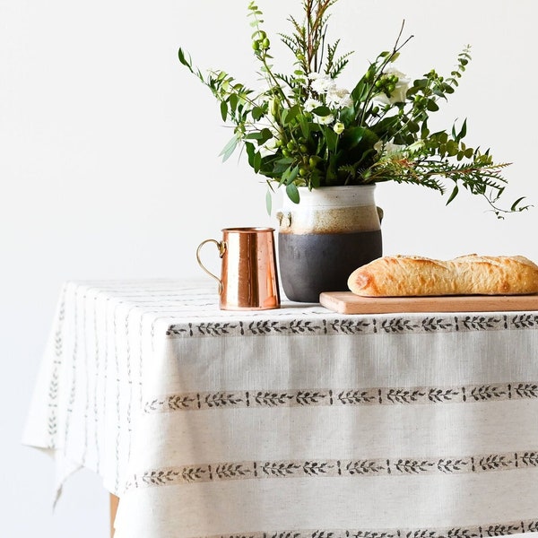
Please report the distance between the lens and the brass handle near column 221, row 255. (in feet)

7.7 feet

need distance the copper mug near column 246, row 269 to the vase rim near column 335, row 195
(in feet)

0.6 feet

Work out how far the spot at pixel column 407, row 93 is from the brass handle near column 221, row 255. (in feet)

1.3 feet

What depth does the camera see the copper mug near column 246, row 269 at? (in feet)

7.7 feet

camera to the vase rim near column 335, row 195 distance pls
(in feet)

7.9 feet

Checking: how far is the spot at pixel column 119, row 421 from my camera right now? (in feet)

7.9 feet

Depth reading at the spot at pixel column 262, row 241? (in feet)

7.7 feet

